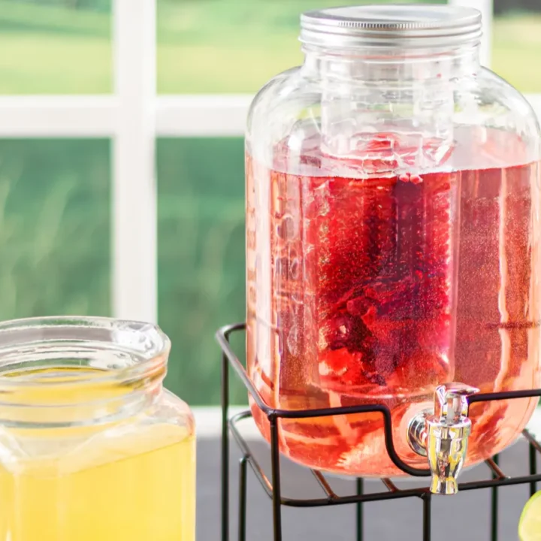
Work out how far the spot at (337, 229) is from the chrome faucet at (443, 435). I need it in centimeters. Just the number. 12.9
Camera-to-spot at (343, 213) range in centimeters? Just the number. 103.4
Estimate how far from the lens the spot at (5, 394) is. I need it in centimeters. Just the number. 96.8
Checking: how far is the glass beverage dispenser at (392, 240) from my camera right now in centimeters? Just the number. 103.4
